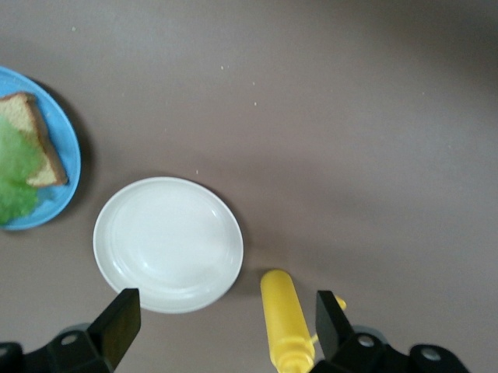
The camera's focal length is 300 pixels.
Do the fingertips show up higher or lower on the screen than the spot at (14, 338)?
higher

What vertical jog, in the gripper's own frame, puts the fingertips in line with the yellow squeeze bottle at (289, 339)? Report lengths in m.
0.118 down

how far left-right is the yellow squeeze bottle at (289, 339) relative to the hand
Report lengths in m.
0.053 to the right

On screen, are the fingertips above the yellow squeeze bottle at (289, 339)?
yes

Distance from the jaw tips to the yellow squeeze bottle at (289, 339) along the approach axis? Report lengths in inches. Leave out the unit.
5.5

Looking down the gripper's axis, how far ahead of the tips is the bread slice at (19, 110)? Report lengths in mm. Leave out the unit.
203

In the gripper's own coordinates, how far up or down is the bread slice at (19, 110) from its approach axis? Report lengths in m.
0.128 up

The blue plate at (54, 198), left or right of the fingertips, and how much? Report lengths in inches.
9.5 to the left

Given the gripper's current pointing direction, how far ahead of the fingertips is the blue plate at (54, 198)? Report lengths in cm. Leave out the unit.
22.9

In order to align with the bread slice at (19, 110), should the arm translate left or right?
left

